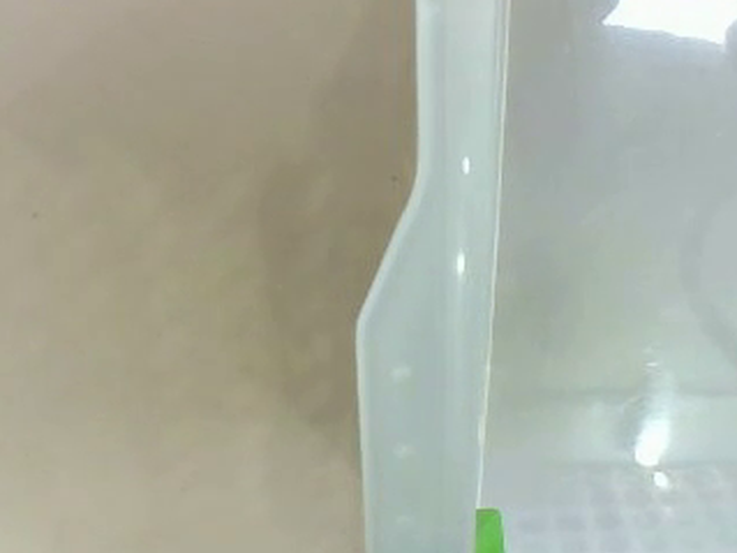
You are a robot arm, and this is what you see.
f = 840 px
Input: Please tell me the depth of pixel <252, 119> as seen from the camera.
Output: About 0.152 m.
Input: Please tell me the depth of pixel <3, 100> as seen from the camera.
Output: About 0.152 m.
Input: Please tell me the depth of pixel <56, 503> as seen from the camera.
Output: About 0.203 m.
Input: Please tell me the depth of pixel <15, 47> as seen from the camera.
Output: About 0.147 m.
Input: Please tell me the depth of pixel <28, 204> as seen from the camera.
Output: About 0.163 m.
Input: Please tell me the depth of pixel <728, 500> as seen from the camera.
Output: About 0.189 m.
